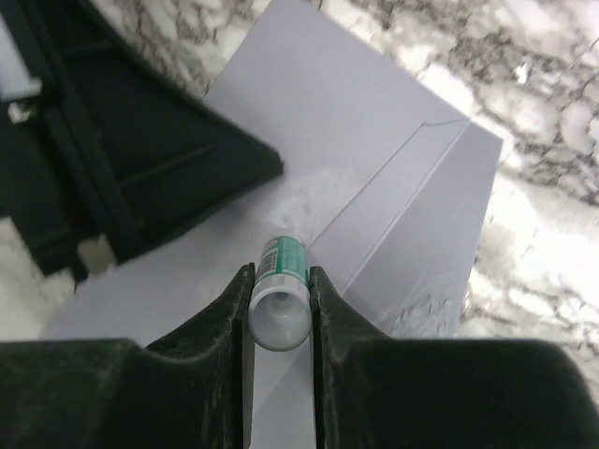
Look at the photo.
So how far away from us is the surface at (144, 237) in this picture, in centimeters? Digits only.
11.9

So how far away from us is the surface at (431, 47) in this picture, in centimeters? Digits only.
17.5

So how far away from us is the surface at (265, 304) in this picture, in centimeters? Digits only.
10.9

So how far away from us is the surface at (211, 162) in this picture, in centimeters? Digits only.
14.2

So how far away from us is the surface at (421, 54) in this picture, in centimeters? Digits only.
17.5

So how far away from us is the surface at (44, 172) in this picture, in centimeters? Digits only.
8.7

